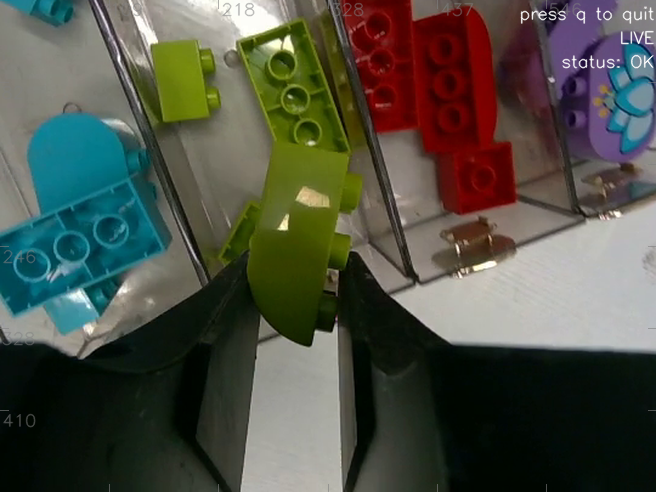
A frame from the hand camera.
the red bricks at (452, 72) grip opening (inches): 1.4
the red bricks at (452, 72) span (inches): 2.5
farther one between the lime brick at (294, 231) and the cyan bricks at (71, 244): cyan bricks
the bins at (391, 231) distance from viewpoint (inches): 7.7
